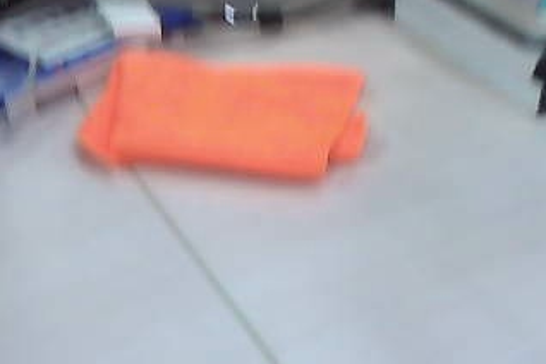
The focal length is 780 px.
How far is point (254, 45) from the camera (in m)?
0.705
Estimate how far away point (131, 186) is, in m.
0.518
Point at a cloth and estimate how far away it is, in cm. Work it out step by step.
Position in the image: (169, 109)
Edge pixels: (93, 106), (364, 123)
Size in pixels = √((364 − 93)² + (123 − 106)²) = 272 px
True size ≈ 19.6 cm
Depth = focal length × true size / size in pixels = 780 × 19.6 / 272 = 56.2 cm
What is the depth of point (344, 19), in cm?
77.2
